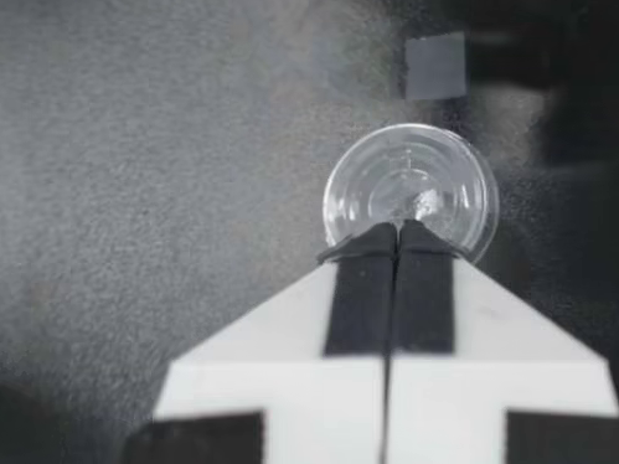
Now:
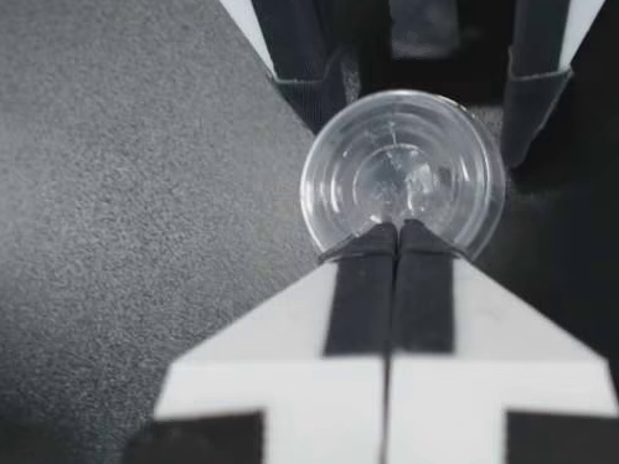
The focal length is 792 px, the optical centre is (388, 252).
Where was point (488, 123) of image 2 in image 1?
[489, 160]
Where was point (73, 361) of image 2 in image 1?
[106, 357]
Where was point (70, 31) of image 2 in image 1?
[115, 60]
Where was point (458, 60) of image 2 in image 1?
[465, 104]
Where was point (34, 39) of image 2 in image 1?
[81, 64]
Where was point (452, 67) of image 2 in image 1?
[459, 110]
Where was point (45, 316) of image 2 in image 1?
[80, 315]
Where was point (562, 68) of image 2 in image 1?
moved
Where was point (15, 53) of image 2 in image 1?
[63, 77]
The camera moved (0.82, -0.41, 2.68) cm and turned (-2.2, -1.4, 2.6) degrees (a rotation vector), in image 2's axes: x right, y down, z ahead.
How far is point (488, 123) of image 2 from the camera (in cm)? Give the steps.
In image 1: (489, 160)
Lens distortion: small
Corrected for the turn = (489, 160) rotated by (2.2, 1.4, -2.6) degrees = (504, 124)
Parallax in x = 504 - 488 = 16 px
Pixels from centre = 504 - 388 = 116 px
Depth = (focal length * move right - pixels from centre * move ahead) / parallax = (792 * 0.82 - 116 * 2.68) / 16 = (649.44 - 310.88) / 16 = 338.56 / 16 = 21.2 cm
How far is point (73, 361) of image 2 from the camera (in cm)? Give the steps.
In image 1: (106, 357)
Lens distortion: small
Corrected for the turn = (106, 357) rotated by (2.2, 1.4, -2.6) degrees = (133, 338)
Parallax in x = 133 - 73 = 60 px
Pixels from centre = 133 - 388 = -255 px
Depth = (focal length * move right - pixels from centre * move ahead) / parallax = (792 * 0.82 - (-255) * 2.68) / 60 = (649.44 - (-683.4)) / 60 = 1332.84 / 60 = 22.2 cm
